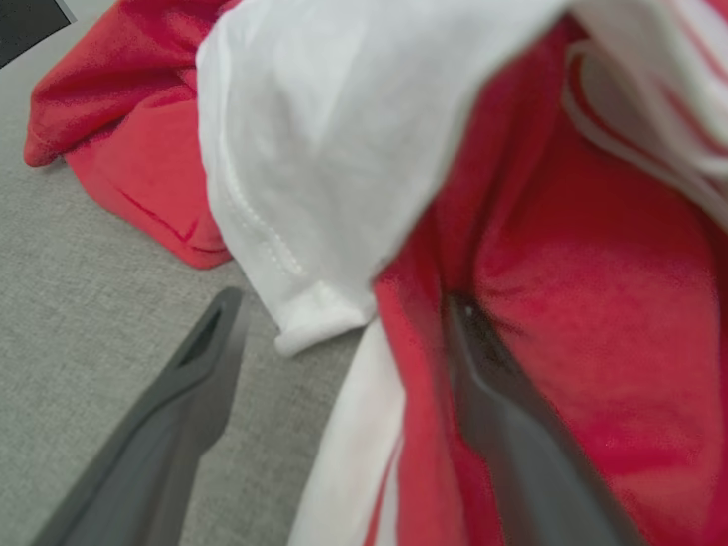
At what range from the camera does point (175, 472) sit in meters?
0.070

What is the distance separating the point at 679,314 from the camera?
82 mm

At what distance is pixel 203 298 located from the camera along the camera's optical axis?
5.30 inches

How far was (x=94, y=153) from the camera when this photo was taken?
0.661 feet

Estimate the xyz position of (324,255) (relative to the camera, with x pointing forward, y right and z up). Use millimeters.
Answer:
(105, -9, 4)

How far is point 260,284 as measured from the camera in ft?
0.384

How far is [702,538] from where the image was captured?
0.234 ft

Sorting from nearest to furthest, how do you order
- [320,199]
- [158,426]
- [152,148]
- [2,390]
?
[158,426], [320,199], [2,390], [152,148]

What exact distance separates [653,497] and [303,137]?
0.083 metres

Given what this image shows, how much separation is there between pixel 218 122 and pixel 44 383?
9.0 centimetres

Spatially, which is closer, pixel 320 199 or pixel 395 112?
pixel 395 112

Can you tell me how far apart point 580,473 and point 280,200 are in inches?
3.01

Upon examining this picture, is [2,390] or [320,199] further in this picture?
[2,390]

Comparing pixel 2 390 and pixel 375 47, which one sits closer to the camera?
pixel 375 47

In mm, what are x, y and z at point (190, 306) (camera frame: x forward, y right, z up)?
(134, -48, -9)

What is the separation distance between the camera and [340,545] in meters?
0.084

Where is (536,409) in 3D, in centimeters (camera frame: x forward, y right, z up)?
(7.5, 2.6, -2.1)

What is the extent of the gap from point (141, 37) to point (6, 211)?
100 mm

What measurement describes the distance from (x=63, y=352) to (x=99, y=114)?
11.4 centimetres

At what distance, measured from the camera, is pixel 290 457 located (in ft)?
0.324

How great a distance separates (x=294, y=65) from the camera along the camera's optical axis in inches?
3.60

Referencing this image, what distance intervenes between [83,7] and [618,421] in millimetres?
1096

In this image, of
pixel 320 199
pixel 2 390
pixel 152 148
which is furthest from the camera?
pixel 152 148
